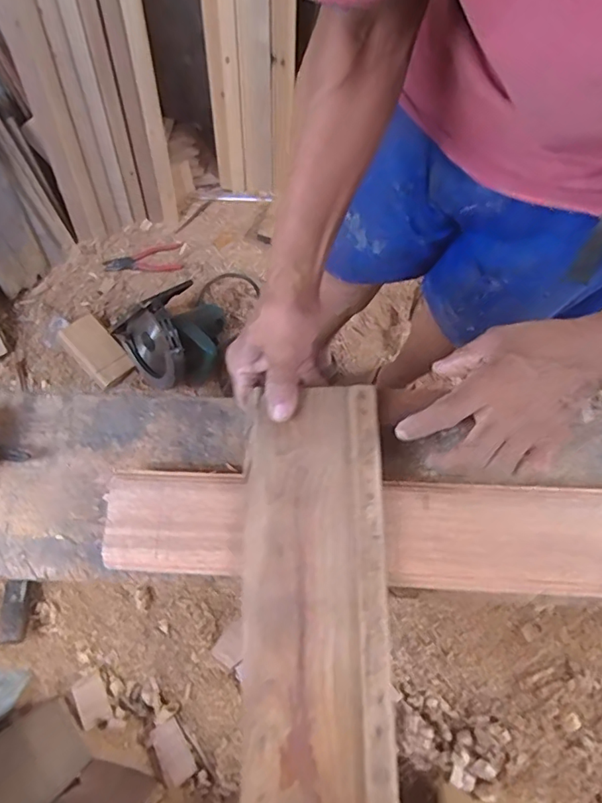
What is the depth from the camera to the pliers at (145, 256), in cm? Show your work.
Opposite edges: (104, 262), (178, 251)
Actual span parallel to the image plane ≈ 19.4 cm
Span in pixels = √((178 − 104)² + (262 − 251)²) = 75 px
Focal length ≈ 520 px
Depth = focal length × actual span / span in pixels = 520 × 19.4 / 75 = 134.5 cm
